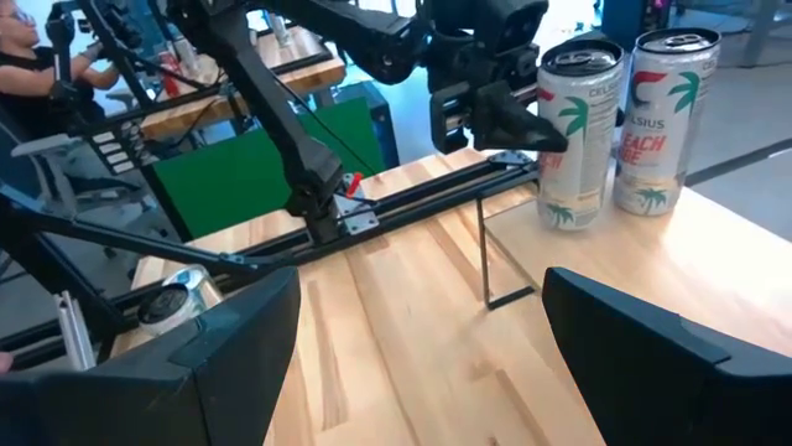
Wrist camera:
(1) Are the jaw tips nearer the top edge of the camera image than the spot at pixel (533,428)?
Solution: Yes.
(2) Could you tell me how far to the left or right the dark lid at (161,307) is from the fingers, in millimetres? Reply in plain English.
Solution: In the left-right direction, the dark lid at (161,307) is displaced from the claw by 251 mm to the left.
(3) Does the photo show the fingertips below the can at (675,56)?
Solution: Yes.
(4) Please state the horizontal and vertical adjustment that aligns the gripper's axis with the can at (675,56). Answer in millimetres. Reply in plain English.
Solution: To line the gripper up with the can at (675,56) in its own frame, it should move 195 mm to the right and 66 mm up.
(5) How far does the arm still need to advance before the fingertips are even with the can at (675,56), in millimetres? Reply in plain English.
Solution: The fingertips would draw even with the can at (675,56) after a forward move of 222 mm.
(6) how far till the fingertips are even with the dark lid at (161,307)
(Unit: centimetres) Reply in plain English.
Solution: Only counting the approach direction, the dark lid at (161,307) is forward of the fingertip plane by 26.1 cm.
